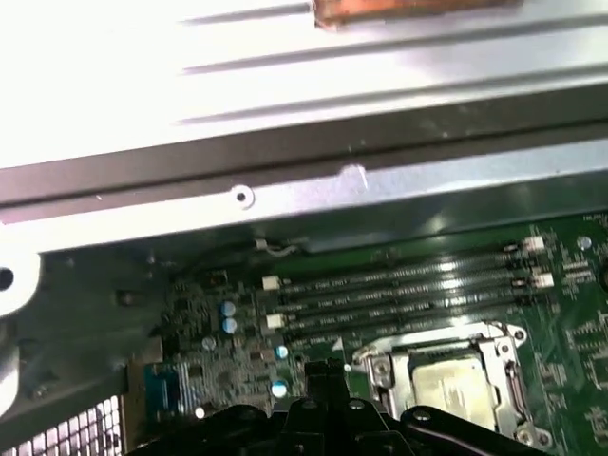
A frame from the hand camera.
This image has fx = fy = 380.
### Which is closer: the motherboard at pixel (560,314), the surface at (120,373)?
surface at (120,373)

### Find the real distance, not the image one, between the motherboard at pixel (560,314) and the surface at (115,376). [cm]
24.1

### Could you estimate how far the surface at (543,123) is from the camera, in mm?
76

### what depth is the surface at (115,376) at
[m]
0.174

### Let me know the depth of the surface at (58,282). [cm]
10.0

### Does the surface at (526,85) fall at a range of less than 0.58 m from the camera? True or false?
True

